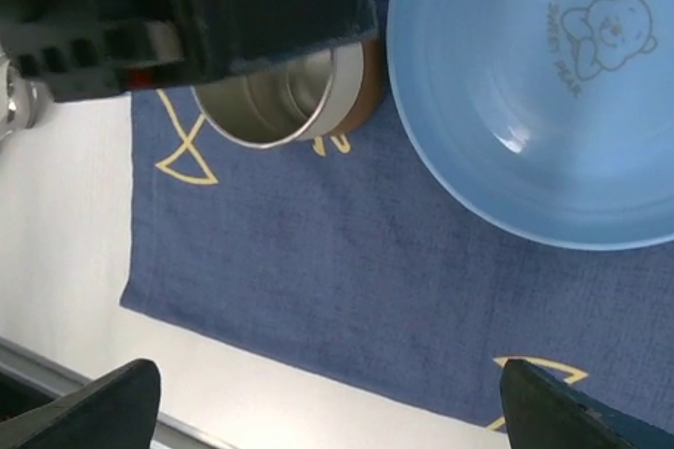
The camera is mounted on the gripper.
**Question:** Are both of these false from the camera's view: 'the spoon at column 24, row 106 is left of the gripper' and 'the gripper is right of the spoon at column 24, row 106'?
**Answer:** no

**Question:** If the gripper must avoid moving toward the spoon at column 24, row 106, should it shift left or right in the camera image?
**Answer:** right

